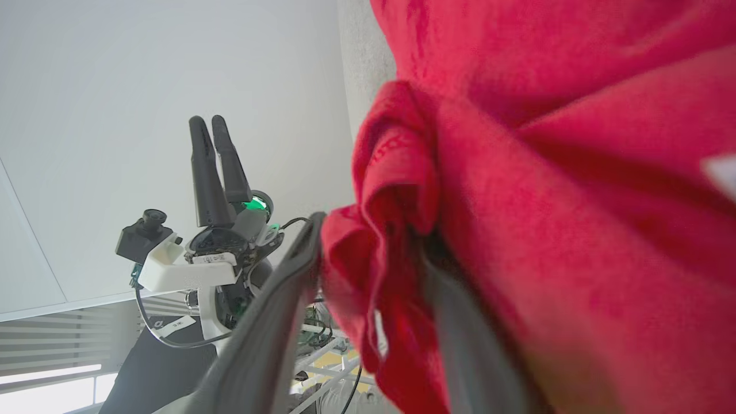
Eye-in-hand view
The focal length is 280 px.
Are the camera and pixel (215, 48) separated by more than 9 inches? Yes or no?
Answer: yes
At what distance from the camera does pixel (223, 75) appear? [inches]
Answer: 24.1 inches
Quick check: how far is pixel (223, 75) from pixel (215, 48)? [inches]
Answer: 2.2 inches
